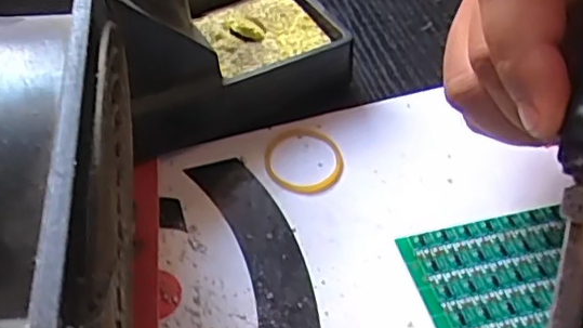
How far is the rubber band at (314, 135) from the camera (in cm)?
25.9
